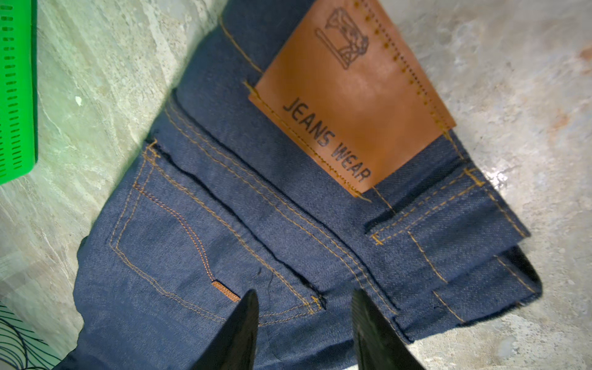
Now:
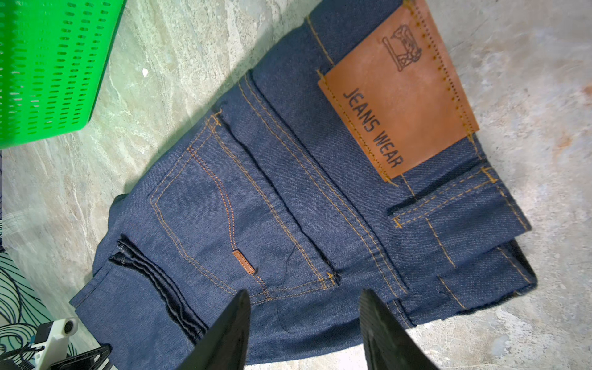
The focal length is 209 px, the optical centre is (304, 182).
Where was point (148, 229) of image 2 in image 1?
[118, 273]
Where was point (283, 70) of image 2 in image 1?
[206, 87]
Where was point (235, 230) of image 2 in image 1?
[208, 262]
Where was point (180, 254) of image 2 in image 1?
[158, 292]
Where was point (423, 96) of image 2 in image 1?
[381, 95]
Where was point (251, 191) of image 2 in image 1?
[214, 221]
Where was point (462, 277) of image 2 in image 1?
[456, 289]
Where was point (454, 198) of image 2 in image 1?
[437, 207]
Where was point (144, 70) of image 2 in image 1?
[77, 98]
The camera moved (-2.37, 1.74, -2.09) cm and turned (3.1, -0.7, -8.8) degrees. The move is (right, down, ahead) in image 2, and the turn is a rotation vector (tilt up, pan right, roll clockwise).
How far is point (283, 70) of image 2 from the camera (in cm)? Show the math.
In image 1: (206, 87)
Lens distortion: small, but non-square pixels can throw off triangulation
Depth by eye: about 11.3 cm
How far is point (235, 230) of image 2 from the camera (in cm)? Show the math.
In image 1: (208, 262)
Lens distortion: small
Without the rotation = (208, 262) rotated by (-3.1, 0.7, 8.8) degrees = (197, 259)
Parallax in x = 197 - 235 = -38 px
Pixels from centre = 197 - 304 = -107 px
Depth = (focal length * move right - pixels from centre * move ahead) / parallax = (209 * (-2.37) - (-107) * (-2.09)) / (-38) = (-495.33 - 223.63) / (-38) = -718.96 / (-38) = 18.9 cm
